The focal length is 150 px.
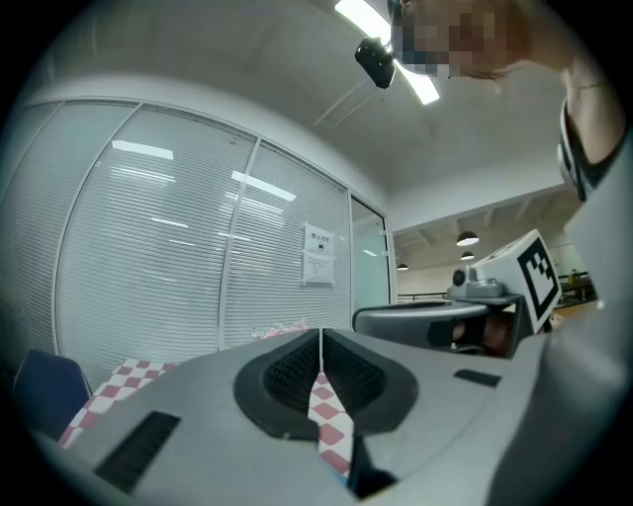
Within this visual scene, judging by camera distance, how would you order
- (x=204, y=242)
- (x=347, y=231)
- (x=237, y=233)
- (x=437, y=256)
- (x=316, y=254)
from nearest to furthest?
(x=204, y=242) → (x=237, y=233) → (x=316, y=254) → (x=347, y=231) → (x=437, y=256)

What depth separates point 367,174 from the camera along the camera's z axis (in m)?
2.062

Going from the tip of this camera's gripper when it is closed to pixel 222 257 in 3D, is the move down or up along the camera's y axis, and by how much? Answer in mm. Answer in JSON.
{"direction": "up", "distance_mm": 47}

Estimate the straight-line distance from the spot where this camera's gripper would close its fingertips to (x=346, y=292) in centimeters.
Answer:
131.5

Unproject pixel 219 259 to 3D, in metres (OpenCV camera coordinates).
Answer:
(-0.563, 0.018, 0.758)

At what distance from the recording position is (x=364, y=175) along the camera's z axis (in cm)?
200.2

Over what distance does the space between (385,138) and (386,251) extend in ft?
6.264

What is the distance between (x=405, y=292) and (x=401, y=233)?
15.358ft

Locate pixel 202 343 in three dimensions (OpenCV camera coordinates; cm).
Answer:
(-62.0, 46.8, 61.2)

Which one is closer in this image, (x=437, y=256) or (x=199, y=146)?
(x=199, y=146)

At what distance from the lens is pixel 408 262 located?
19.454ft

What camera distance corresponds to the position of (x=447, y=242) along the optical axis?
4.802 metres

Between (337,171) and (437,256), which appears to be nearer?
(337,171)

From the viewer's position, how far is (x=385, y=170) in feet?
8.251

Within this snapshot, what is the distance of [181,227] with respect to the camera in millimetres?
643

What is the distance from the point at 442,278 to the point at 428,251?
1.219 meters

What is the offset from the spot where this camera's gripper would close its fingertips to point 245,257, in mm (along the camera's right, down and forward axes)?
(-451, -46, 749)

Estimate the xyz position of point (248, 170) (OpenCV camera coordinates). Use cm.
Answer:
(-50.3, -62.3, 93.7)

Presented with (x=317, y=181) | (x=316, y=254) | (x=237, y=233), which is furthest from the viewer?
(x=317, y=181)

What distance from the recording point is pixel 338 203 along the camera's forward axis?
151.8cm

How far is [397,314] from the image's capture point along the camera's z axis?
102 millimetres

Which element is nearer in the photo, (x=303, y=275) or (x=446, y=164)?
(x=303, y=275)

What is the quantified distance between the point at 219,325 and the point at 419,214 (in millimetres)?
2624

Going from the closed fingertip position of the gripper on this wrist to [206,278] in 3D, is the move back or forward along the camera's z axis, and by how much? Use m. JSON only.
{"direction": "forward", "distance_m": 0.587}

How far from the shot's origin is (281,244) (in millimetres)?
1027

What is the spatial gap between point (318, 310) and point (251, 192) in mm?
1014

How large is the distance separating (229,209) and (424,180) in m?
2.639
